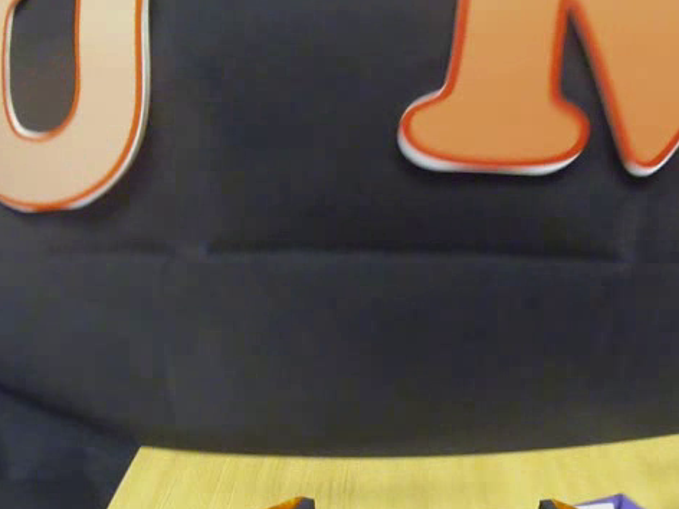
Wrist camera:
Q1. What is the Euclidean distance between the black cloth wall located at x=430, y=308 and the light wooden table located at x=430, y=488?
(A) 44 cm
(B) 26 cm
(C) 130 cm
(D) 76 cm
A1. B

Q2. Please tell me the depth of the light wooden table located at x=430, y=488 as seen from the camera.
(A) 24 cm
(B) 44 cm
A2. B

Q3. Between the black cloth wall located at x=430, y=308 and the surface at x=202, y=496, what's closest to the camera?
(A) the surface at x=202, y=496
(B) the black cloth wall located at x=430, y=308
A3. B

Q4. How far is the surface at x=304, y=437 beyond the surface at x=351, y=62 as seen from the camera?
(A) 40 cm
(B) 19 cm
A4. B

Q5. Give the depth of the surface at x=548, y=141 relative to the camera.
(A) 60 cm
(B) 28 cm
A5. B

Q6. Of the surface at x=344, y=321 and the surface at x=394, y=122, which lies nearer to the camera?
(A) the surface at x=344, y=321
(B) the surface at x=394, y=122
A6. B

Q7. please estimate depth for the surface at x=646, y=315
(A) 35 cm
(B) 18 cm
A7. A

